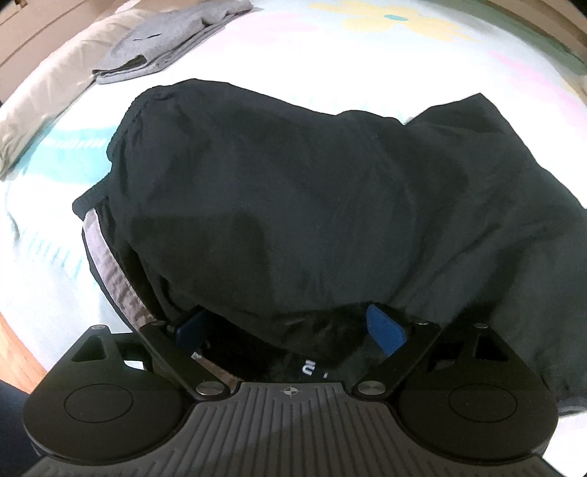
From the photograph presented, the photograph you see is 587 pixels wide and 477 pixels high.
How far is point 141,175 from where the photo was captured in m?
0.161

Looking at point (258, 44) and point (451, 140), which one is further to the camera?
point (258, 44)

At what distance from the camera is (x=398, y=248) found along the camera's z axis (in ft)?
0.441

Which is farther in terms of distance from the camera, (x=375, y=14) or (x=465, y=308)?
(x=375, y=14)

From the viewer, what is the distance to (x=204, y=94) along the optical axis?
17.7cm

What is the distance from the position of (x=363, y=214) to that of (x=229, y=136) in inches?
3.81

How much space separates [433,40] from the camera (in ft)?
1.182

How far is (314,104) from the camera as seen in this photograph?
26.0cm

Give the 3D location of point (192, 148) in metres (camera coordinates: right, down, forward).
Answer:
(-0.066, -0.062, 0.160)

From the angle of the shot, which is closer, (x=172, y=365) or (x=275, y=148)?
(x=172, y=365)

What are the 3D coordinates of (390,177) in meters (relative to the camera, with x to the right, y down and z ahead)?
(0.053, -0.038, 0.144)

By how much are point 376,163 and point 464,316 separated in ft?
0.323

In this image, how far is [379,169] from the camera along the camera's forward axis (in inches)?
5.75

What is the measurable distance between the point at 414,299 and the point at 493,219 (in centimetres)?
7.0

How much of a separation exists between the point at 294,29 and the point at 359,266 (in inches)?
17.87

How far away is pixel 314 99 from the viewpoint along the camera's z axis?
264 mm

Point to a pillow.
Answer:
[47, 95]

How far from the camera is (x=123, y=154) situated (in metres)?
0.170
